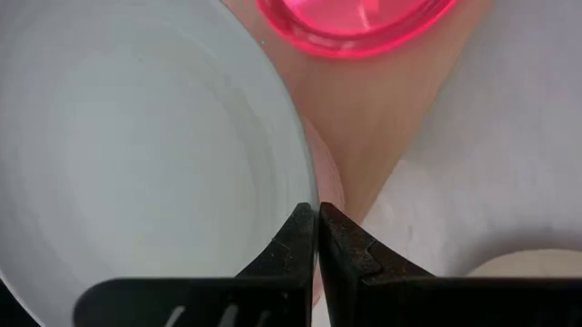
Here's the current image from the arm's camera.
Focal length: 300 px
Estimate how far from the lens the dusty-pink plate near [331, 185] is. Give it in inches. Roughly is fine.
Approximately 9 in.

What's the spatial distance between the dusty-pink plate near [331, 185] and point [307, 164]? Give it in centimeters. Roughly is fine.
Approximately 11 cm.

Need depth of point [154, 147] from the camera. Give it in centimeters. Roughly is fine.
Approximately 14 cm.

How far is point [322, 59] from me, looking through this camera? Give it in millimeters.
Approximately 217 mm.

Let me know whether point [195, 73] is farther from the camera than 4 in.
Yes.

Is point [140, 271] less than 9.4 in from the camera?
Yes.

